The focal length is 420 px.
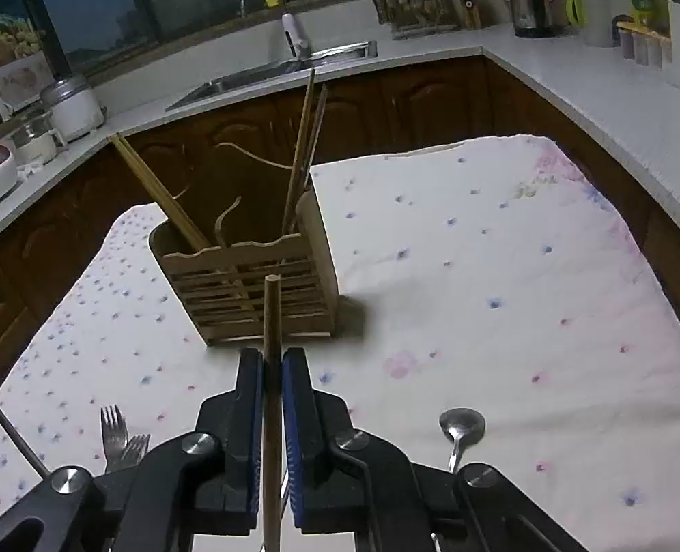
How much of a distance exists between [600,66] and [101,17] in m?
2.247

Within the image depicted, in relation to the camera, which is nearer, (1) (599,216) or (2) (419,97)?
(1) (599,216)

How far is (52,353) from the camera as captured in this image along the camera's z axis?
1.508 ft

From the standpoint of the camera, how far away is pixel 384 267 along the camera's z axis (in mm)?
466

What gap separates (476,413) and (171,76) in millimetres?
2024

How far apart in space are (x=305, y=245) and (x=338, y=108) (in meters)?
1.107

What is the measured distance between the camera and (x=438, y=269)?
1.456 feet

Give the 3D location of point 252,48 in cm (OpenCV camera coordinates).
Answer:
(-36.1, -102.5, 167.0)

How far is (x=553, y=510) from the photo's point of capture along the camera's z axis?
22.4cm

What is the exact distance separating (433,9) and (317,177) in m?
1.223

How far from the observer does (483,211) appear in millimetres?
505

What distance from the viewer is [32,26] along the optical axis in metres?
1.545

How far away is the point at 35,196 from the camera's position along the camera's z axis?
1.038 m

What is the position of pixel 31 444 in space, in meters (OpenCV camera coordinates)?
(-0.322, 0.194, 0.339)

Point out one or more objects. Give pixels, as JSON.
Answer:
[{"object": "wooden chopstick", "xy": [272, 323]}]

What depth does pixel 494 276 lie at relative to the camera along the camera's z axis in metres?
0.415

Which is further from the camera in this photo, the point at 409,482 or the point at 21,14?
the point at 21,14
